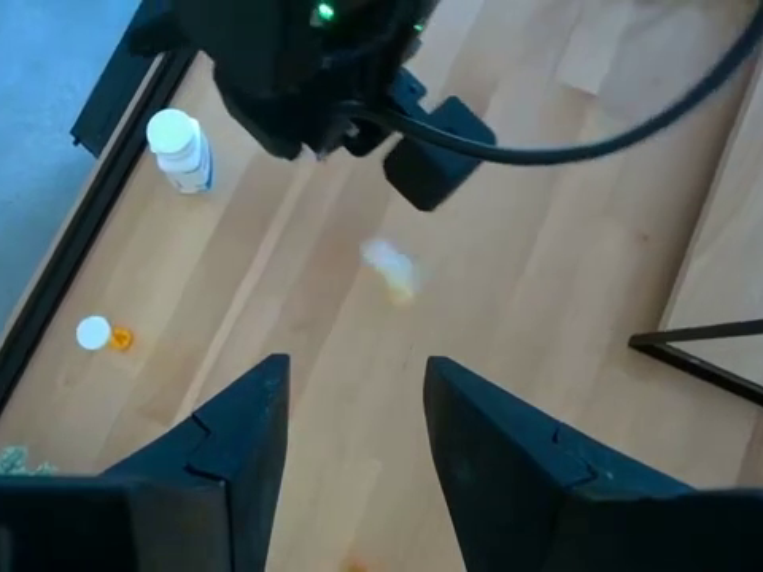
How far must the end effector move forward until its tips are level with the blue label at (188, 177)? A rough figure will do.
0.37 metres

